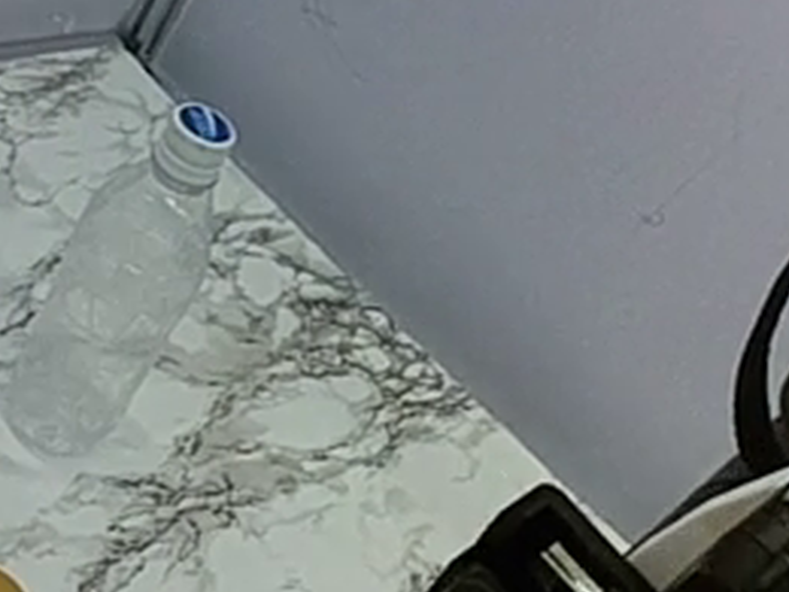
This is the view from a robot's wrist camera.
Is the width of the tall bottle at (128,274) shorter than 20 centimeters? True or false? Answer: true
Should the white cap at (198,138) be moved right or left so that it lands in the horizontal middle of the photo? Answer: right
Which direction on screen, down or up, brings the white cap at (198,138) to the tall bottle? Answer: down
